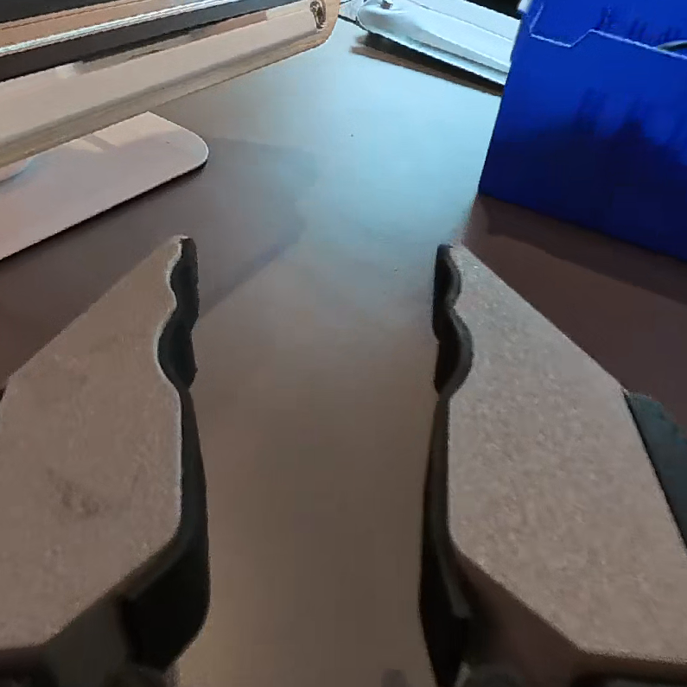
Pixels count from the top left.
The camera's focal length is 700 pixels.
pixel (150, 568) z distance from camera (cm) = 7.0
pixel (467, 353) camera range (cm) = 10.0
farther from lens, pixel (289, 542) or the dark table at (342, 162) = dark table at (342, 162)
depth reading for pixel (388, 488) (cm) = 22.9
